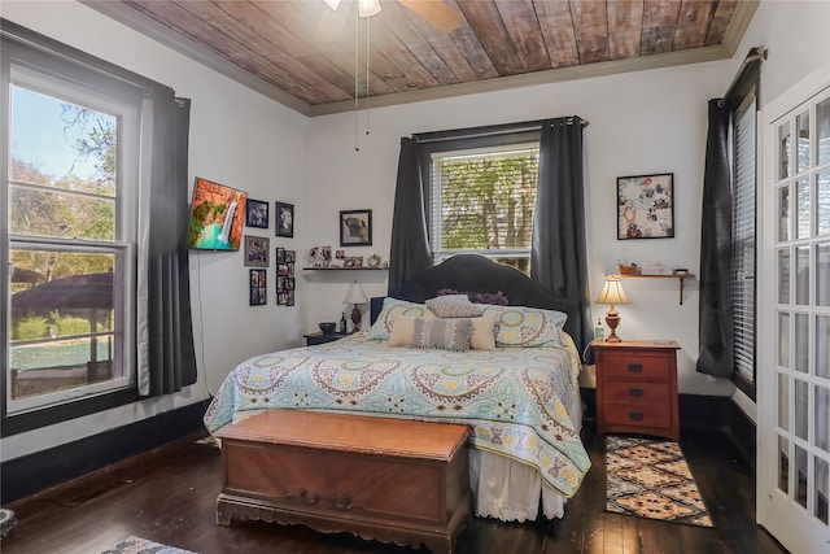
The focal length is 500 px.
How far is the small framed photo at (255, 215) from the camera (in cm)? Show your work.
Opposite edges: (257, 199), (257, 228)
True size ≈ 26.5 cm
Size in pixels = 228 - 199 = 29 px
Depth = focal length · true size / size in pixels = 500 · 26.5 / 29 = 456.9 cm
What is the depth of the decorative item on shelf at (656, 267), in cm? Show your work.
Opposite edges: (640, 267), (672, 267)
True size ≈ 25.6 cm
Size in pixels = 672 - 640 = 32 px
Depth = focal length · true size / size in pixels = 500 · 25.6 / 32 = 400.0 cm
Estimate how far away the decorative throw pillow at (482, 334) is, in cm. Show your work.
Opposite edges: (486, 314), (486, 351)
True size ≈ 25.7 cm
Size in pixels = 351 - 314 = 37 px
Depth = focal length · true size / size in pixels = 500 · 25.7 / 37 = 347.3 cm
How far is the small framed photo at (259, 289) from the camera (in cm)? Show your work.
Opposite edges: (257, 268), (258, 306)
True size ≈ 34.3 cm
Size in pixels = √((258 - 257)² + (306 - 268)²) = 38 px
Depth = focal length · true size / size in pixels = 500 · 34.3 / 38 = 451.3 cm
